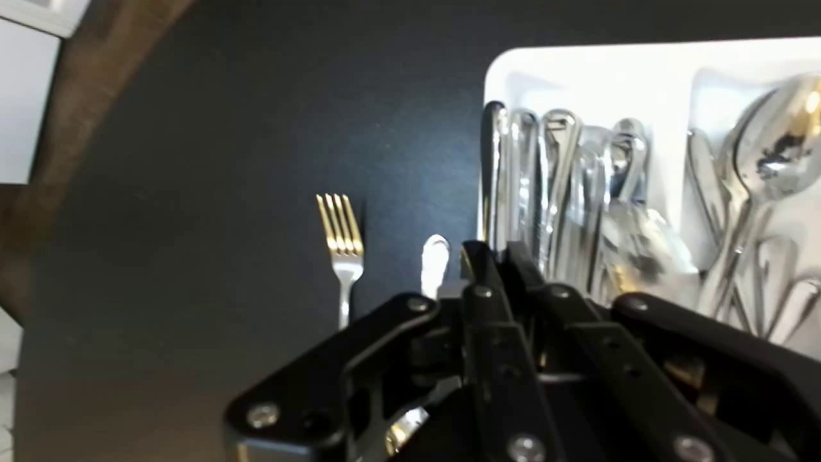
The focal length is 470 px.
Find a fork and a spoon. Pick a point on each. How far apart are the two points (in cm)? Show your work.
Fork: at (346, 248), depth ≈ 34.0 cm
Spoon: at (773, 164), depth ≈ 23.8 cm
Difference in the image plane ≈ 23.5 cm
Depth difference = 34.0 - 23.8 = 10.2 cm
Total distance = sqrt(difference in the image plane^2 + depth difference^2) = sqrt(23.5^2 + 10.2^2) = 25.6 cm
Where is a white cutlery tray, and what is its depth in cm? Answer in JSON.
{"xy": [682, 85], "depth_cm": 23.7}
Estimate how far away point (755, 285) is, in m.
0.261
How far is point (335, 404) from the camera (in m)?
0.088
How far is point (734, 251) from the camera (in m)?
0.261
